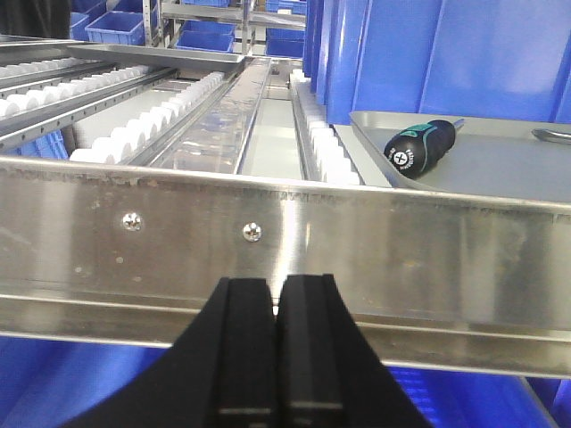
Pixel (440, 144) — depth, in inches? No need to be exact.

13 in

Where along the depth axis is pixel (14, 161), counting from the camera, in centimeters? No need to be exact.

20 cm

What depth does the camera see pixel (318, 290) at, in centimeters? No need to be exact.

10 cm

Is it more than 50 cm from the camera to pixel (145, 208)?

no

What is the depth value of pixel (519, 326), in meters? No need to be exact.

0.23 m

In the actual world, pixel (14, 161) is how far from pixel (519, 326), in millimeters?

258 mm

